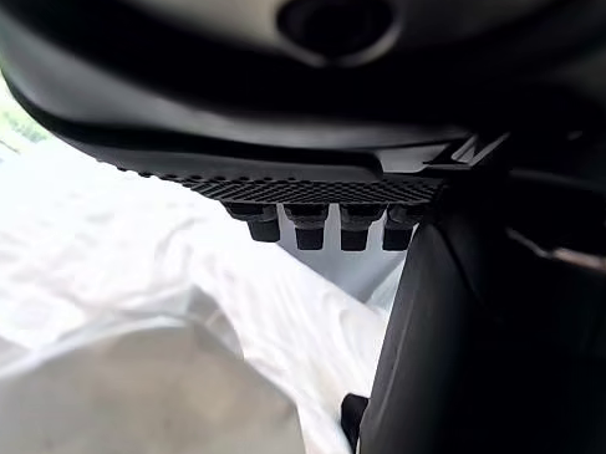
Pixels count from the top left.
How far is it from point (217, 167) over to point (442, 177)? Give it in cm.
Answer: 4.1 cm
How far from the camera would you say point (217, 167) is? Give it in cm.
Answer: 7.1 cm
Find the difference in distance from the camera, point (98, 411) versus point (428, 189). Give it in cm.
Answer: 9.0 cm
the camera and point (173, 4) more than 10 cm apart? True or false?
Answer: false
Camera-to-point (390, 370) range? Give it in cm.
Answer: 6.9 cm
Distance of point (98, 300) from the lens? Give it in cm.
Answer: 43.1 cm
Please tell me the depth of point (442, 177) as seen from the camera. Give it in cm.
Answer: 6.6 cm
